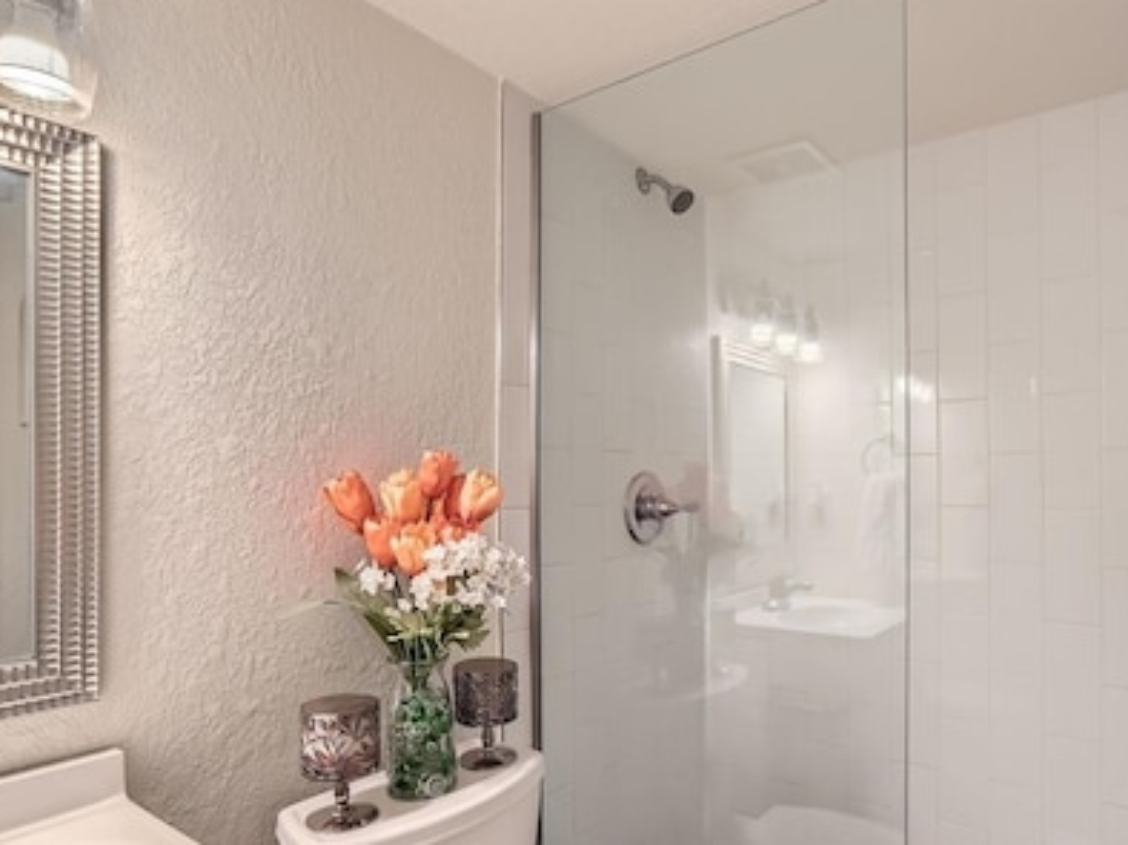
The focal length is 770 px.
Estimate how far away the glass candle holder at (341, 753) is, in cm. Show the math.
Edge pixels: (342, 692), (342, 831)
True size ≈ 20.7 cm
Size in pixels = 831 − 692 = 139 px
Distance = focal length × true size / size in pixels = 770 × 20.7 / 139 = 114.7 cm
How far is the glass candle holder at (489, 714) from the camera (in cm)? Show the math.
Edge pixels: (484, 656), (484, 771)
True size ≈ 20.4 cm
Size in pixels = 771 − 656 = 115 px
Distance = focal length × true size / size in pixels = 770 × 20.4 / 115 = 136.6 cm
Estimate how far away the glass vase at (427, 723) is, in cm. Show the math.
Edge pixels: (422, 662), (422, 800)
True size ≈ 22.5 cm
Size in pixels = 800 − 662 = 138 px
Distance = focal length × true size / size in pixels = 770 × 22.5 / 138 = 125.5 cm
